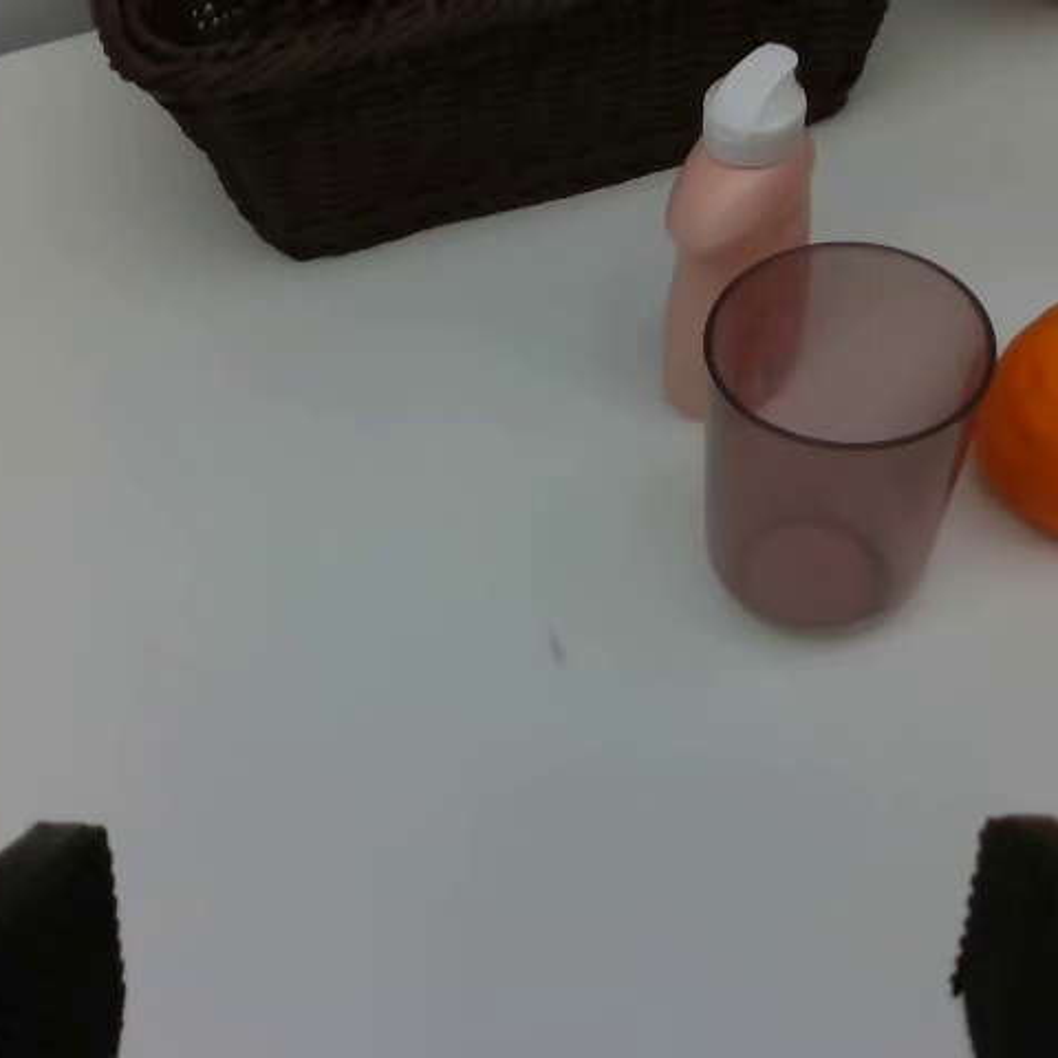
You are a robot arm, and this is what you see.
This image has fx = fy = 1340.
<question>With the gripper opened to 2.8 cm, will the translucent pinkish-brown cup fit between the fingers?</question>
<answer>No</answer>
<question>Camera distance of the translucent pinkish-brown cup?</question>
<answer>The distance from the camera to the translucent pinkish-brown cup is 37.8 cm.</answer>
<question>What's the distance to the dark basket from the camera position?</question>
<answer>The depth at the dark basket is 45.8 cm.</answer>
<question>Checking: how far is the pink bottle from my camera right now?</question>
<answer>From the look of it, the pink bottle is 38.7 cm from the camera.</answer>
